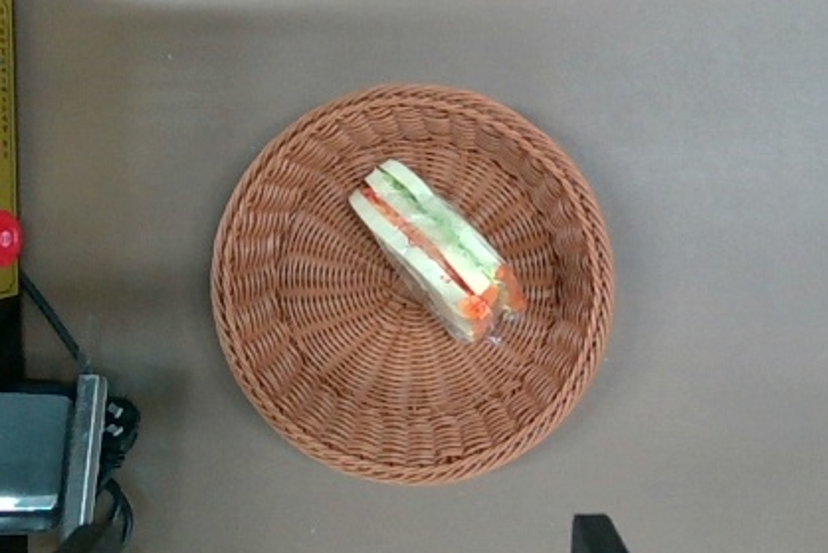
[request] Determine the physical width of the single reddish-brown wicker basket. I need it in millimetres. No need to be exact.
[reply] 294 mm
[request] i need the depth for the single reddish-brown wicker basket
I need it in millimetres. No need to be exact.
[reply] 603 mm
